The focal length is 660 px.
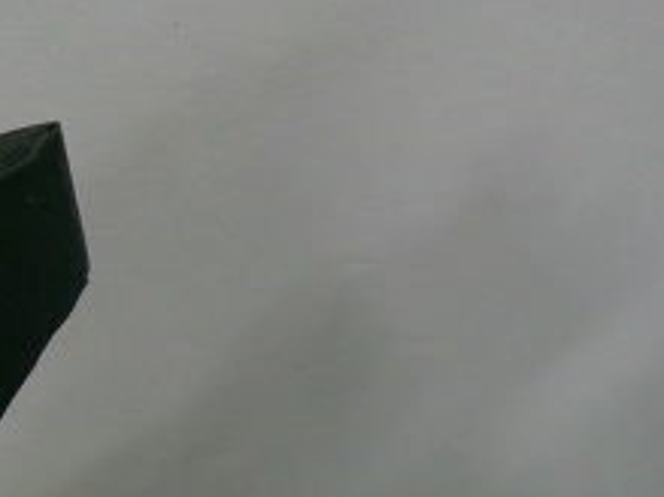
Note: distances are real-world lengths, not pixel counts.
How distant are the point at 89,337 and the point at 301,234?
5.4 centimetres

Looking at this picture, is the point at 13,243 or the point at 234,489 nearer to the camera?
the point at 13,243

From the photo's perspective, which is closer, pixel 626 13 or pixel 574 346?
pixel 574 346

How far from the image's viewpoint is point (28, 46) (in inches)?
7.19

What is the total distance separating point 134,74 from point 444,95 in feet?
0.277

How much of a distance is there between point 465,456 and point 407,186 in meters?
0.065

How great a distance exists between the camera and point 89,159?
169 millimetres

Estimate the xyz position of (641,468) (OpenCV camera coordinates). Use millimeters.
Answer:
(66, 47, 140)

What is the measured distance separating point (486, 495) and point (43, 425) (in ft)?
0.314

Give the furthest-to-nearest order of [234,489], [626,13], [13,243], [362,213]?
[626,13] → [362,213] → [234,489] → [13,243]

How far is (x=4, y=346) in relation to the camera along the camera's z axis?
7.4cm

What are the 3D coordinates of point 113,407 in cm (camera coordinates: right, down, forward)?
(-4.8, 3.5, 14.7)

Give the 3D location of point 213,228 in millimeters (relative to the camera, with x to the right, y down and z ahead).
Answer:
(-29, -5, 162)

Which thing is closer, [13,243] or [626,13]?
[13,243]

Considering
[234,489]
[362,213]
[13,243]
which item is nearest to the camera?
[13,243]

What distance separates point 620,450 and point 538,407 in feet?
0.062

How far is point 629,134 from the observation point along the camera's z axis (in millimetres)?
170

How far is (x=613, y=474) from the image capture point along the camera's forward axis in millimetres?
140

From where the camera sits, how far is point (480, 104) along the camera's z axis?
0.174m

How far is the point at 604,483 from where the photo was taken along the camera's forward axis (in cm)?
13.9

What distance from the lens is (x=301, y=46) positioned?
18.1cm

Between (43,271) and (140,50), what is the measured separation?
11.7 centimetres

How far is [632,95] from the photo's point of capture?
174mm
